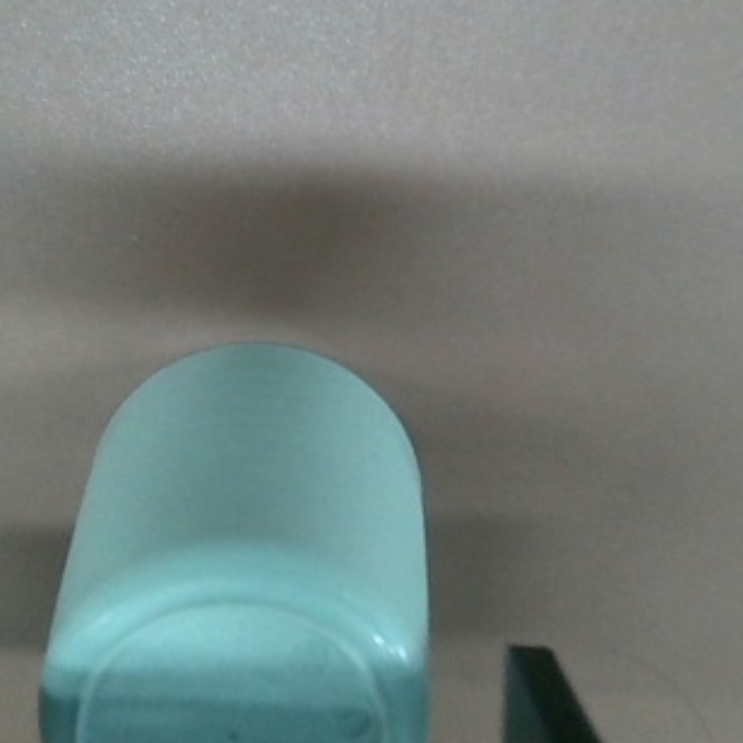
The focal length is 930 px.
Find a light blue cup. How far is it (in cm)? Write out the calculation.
Pixel: (236, 700)
Edges: (54, 616), (426, 616)
Size in pixels = 426 - 54 = 372 px
True size ≈ 5.6 cm
Distance = focal length · true size / size in pixels = 930 · 5.6 / 372 = 14.0 cm
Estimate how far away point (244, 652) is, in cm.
13.0
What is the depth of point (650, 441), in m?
0.213
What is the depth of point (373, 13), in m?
0.190
